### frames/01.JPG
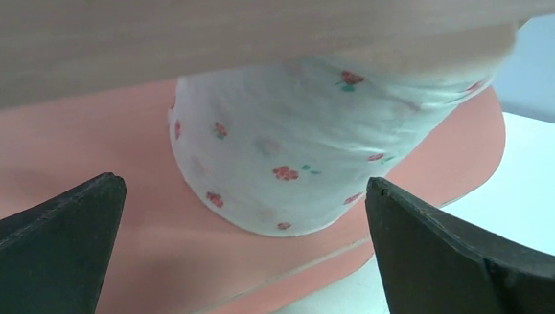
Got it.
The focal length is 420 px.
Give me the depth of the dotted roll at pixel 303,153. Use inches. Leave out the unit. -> 5.4
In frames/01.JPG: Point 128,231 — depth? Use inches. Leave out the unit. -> 7.0
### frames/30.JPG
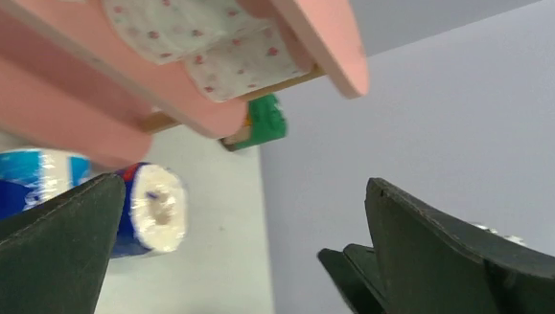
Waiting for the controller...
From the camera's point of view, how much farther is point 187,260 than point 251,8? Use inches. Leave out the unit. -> 13.4
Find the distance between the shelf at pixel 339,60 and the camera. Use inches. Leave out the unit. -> 14.5
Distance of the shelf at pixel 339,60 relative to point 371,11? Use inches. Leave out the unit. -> 20.6
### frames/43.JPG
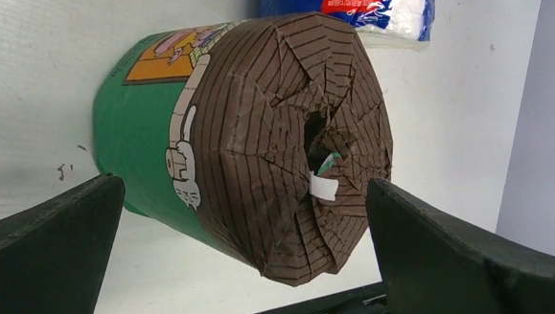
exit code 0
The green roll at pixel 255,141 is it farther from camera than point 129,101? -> No.
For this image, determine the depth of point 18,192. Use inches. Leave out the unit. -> 7.8
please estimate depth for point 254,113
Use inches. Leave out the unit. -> 5.7
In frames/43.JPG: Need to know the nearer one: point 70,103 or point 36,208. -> point 36,208
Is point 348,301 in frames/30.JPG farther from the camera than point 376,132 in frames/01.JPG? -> Yes.
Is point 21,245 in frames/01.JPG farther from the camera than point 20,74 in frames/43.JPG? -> No.
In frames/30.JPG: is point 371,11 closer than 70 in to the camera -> Yes.
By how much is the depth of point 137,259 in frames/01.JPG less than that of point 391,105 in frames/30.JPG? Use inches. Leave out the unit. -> 30.2
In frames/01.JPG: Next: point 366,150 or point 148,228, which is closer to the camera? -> point 366,150
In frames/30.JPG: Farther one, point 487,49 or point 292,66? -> point 487,49
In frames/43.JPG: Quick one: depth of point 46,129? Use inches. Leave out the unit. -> 8.0
